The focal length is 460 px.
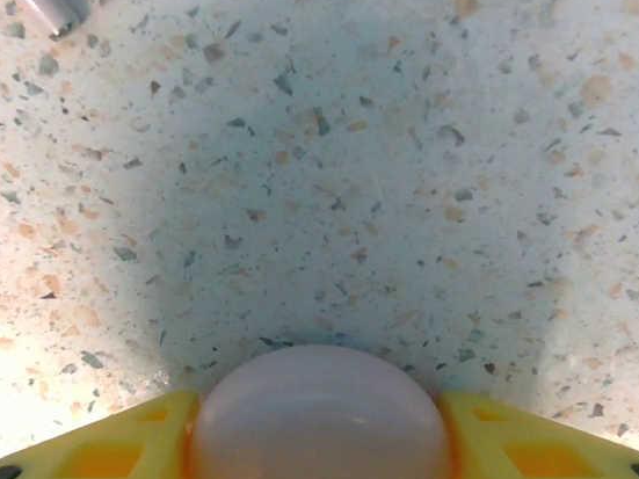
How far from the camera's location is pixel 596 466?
63 mm

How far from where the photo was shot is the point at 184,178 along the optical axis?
0.267 ft

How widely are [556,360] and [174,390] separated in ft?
0.26

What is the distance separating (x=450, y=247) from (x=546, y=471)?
0.04 meters

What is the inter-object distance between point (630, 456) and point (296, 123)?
72 mm

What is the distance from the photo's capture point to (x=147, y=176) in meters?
0.08

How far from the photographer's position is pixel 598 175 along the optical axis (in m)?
0.08

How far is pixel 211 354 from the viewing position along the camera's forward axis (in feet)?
0.30

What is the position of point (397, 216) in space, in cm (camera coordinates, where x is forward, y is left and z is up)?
(8.1, -1.4, 0.4)

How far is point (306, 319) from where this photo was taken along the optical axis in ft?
0.29

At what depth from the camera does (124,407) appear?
98 millimetres

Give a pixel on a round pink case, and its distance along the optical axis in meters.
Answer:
[319,454], 0.072 meters

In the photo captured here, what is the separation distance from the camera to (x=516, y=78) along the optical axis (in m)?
0.07

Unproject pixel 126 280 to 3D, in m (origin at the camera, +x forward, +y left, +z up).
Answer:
(0.088, 0.038, -0.008)

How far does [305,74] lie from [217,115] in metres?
0.02

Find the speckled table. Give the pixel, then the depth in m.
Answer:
(325,175), 0.080 m
